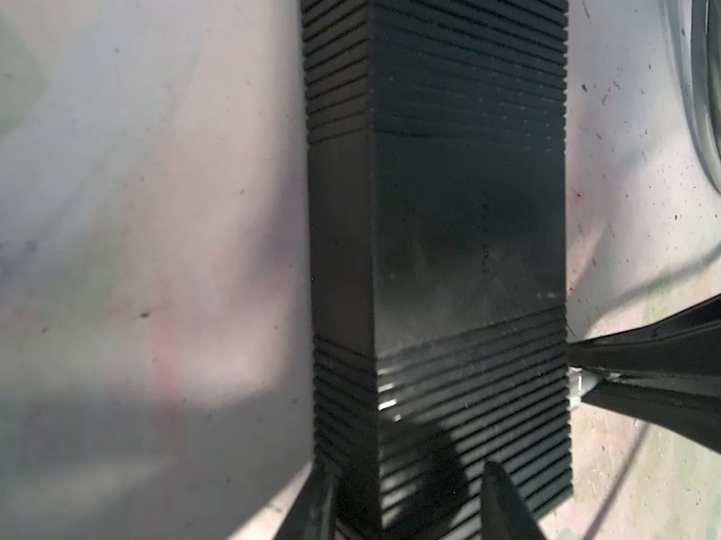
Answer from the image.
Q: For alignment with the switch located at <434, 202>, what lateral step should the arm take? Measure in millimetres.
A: 7mm to the right
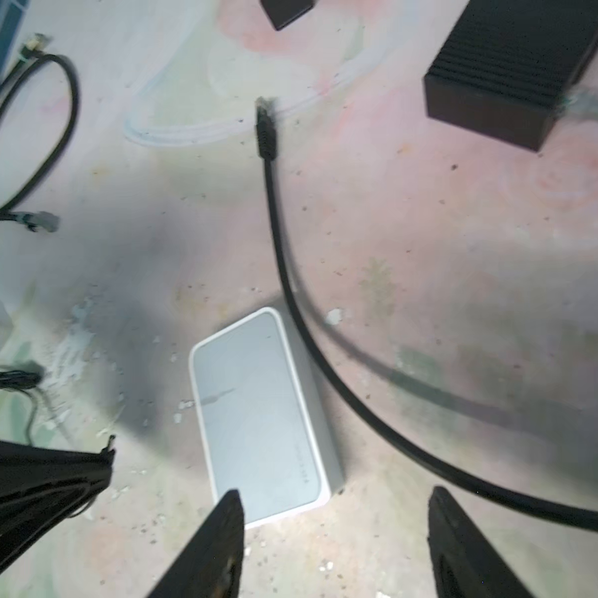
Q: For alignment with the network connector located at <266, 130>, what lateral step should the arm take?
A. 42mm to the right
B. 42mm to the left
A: B
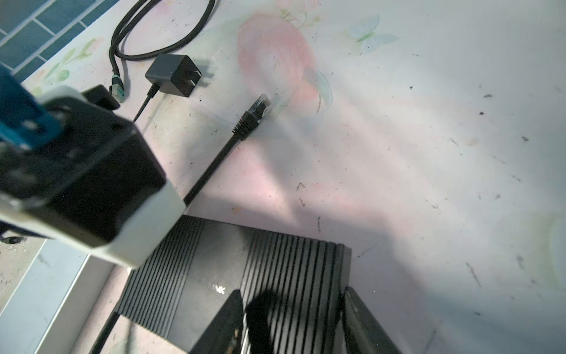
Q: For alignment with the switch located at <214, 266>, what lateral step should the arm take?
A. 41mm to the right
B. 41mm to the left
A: B
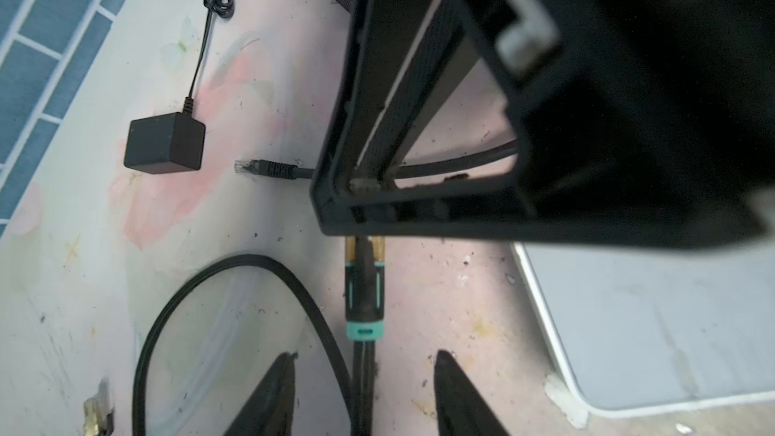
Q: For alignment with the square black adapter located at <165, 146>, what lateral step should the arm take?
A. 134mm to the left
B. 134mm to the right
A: A
